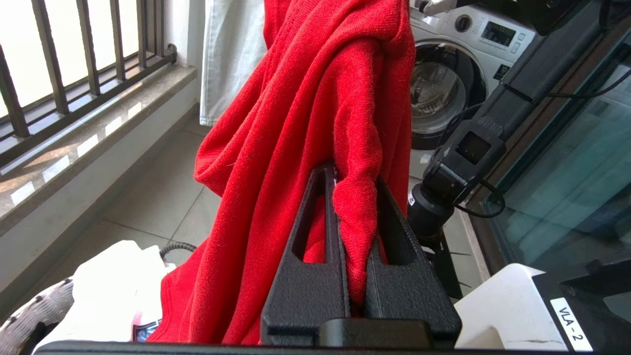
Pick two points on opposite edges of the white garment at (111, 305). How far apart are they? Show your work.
Physical span ≈ 13.9 cm
Edge pixels: (74, 286), (146, 324)
Span in the image = √((146 - 74)² + (324 - 286)²) = 81 px
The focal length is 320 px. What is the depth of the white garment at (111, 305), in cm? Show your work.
Depth = focal length · physical span / span in the image = 320 · 13.9 / 81 = 54.9 cm
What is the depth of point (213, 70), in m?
0.846
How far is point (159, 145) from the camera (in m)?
1.352
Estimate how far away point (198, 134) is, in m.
1.554
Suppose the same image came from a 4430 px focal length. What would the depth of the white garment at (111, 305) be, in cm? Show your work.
Depth = focal length · physical span / span in the image = 4430 · 13.9 / 81 = 760.2 cm
